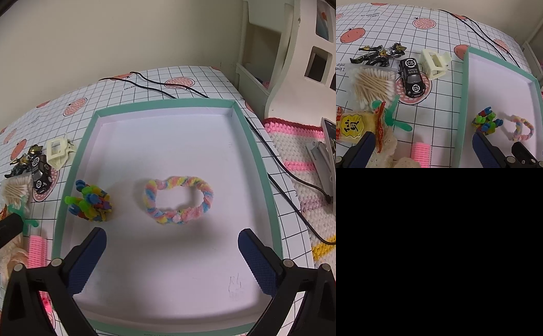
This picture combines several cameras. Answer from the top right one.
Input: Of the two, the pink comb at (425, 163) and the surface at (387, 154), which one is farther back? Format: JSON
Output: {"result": "pink comb at (425, 163)"}
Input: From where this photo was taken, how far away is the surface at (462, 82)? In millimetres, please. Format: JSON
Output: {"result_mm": 241}
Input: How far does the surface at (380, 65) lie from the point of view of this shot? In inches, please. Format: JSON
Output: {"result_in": 8.2}
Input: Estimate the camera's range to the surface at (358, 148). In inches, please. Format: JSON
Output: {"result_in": 2.7}
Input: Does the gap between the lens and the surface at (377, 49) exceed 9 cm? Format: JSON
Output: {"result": true}
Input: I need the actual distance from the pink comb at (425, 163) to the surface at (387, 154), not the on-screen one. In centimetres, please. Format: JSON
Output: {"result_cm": 5.0}
